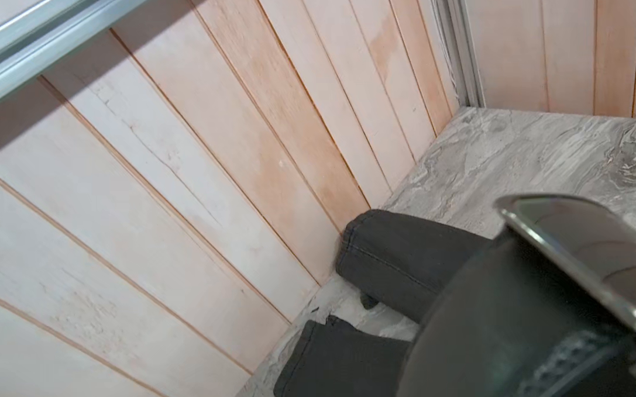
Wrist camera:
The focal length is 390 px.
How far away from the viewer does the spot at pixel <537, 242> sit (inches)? 2.7 inches
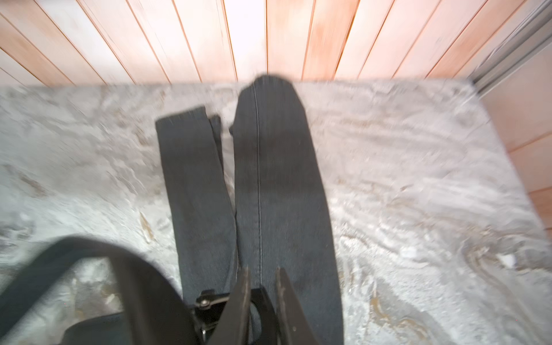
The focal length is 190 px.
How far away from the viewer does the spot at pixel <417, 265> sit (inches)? 10.5 inches
